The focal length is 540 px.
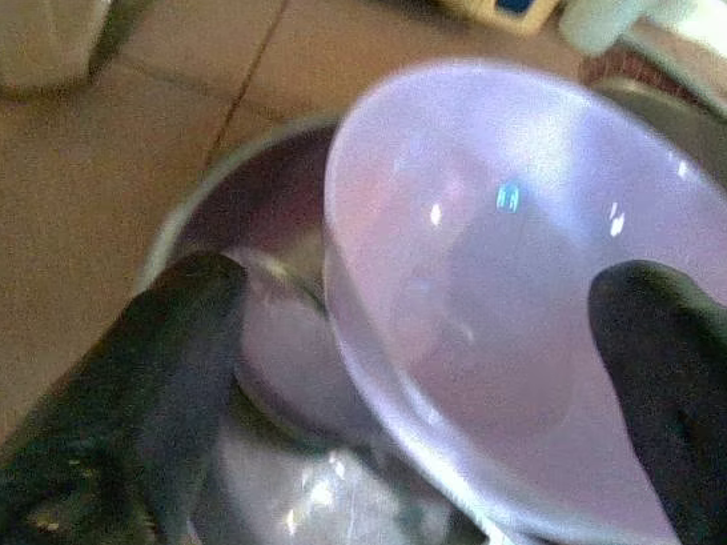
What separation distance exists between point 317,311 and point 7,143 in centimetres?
11.5

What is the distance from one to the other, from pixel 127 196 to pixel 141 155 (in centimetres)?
1.9

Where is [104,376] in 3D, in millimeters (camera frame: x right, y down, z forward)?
(-30, 12, 63)

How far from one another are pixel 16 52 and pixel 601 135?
177 mm

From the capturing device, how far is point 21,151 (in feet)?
0.58

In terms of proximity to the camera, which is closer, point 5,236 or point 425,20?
point 5,236

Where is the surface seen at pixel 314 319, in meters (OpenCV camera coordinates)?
(-0.015, 0.015, 0.173)

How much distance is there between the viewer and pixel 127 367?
2.54 inches

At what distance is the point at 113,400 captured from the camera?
0.06m

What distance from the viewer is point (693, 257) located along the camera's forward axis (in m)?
0.16

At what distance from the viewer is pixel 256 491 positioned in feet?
0.47

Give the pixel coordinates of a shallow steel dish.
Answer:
(219,497)

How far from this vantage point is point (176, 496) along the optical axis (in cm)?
6.9

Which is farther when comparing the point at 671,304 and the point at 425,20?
the point at 425,20

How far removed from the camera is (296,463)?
0.499 ft

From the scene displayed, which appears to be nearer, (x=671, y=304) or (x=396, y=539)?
(x=671, y=304)

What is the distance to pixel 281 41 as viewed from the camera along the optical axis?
0.794 ft

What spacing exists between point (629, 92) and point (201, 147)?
0.31m
